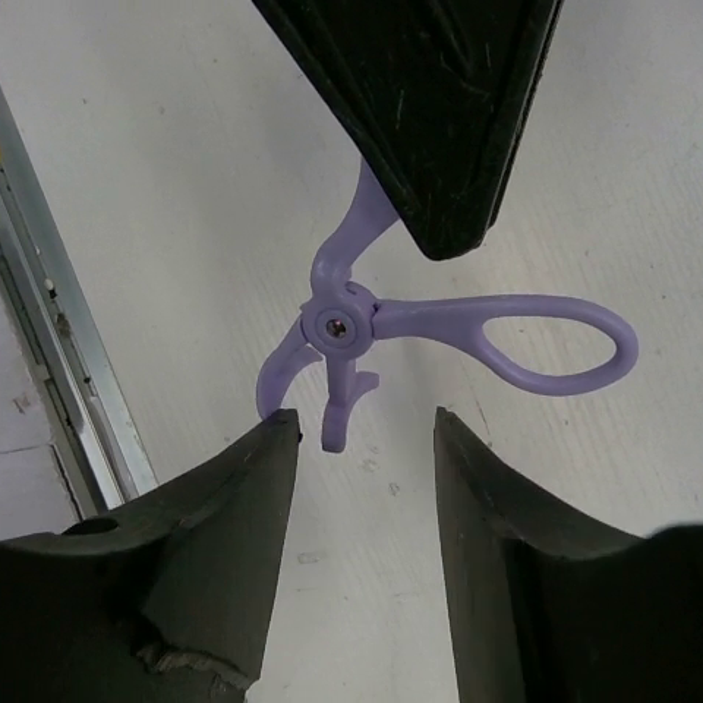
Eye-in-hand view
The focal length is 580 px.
Counting only the direction the gripper points, the purple scissor-shaped eyelash curler at (344,318) is ahead of the jaw tips by 1.2 cm.
The left/right gap between the gripper fingers and the purple scissor-shaped eyelash curler at (344,318) measures 0.4 cm left.
